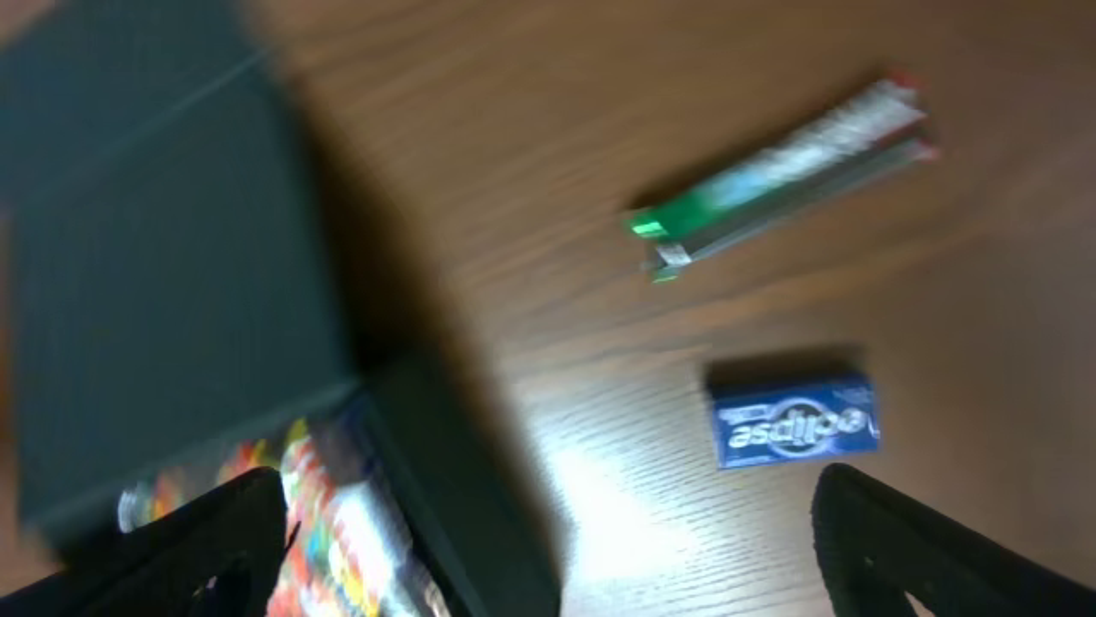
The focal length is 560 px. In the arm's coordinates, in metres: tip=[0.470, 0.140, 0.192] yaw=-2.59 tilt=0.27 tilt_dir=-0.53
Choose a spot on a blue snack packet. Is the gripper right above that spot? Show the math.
Blue snack packet: pixel (809, 420)
Where the gripper would land: (594, 300)
Offset right in the image ≈ 0.105 m
Offset up in the image ≈ -0.053 m
Image right, in the arm's axes = (cos(yaw), sin(yaw)) = (cos(-2.59), sin(-2.59)) = (-0.852, -0.524)
Image up, in the arm's axes = (-sin(yaw), cos(yaw)) = (0.524, -0.852)
Move = offset right · image right + offset up · image up = 0.105 · (-0.852, -0.524) + (-0.053) · (0.524, -0.852) = (-0.117, -0.010) m
Goal = tip + move = (0.470, 0.140) + (-0.117, -0.010) = (0.353, 0.130) m
Distance to move = √((-0.117)² + (-0.010)²) = 0.117 m
Lined up (within 0.02 m)? 0.117 ≥ 0.02, so no
